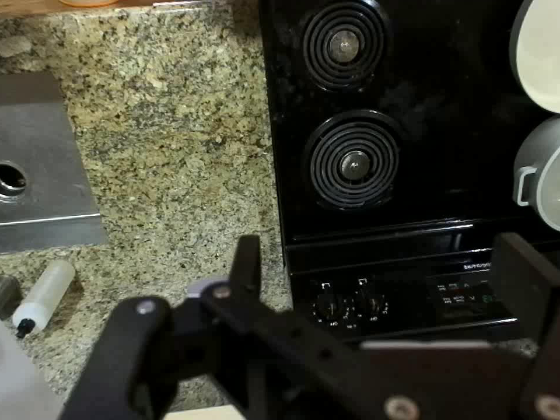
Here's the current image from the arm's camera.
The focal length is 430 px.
What depth would a depth sensor at the camera report for the point at (x=69, y=352)? Tell me briefly. -> Depth: 35.1 in.
Please compute the straight-line distance between the point at (x=469, y=68) and the point at (x=317, y=144). Tell me briefly. -> 12.9 in or so.
distance from camera to the point at (x=317, y=144)? Tell me briefly. -> 34.1 in, roughly.
Range to the point at (x=452, y=221)? Answer in a sentence. -> The camera is 38.5 in from the point at (x=452, y=221).
Taking depth into account, what's the distance between the point at (x=18, y=145) and the point at (x=41, y=189)? Answer in a sentence. -> The distance is about 4.6 in.
Distance of the point at (x=469, y=68) from the lens? Tell me briefly. -> Approximately 32.2 in.
Of the two, the point at (x=394, y=38) and the point at (x=41, y=189), which one is farther back? Tell me briefly. -> The point at (x=41, y=189), I'd say.
If I drew a straight line from the point at (x=452, y=221) to the point at (x=394, y=38), how long would it be? Tell me briefly. -> Around 17.3 in.
